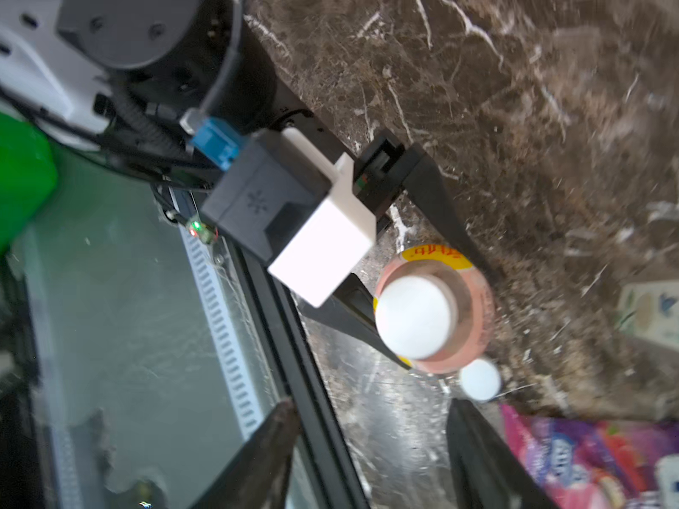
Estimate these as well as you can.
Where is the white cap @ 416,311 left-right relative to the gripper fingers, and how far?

Right by 0.6 inches

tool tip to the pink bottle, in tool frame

Right by 0.8 inches; up by 1.2 inches; forward by 0.9 inches

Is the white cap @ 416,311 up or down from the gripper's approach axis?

Up

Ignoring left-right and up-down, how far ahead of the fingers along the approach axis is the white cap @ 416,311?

Around 0.9 inches

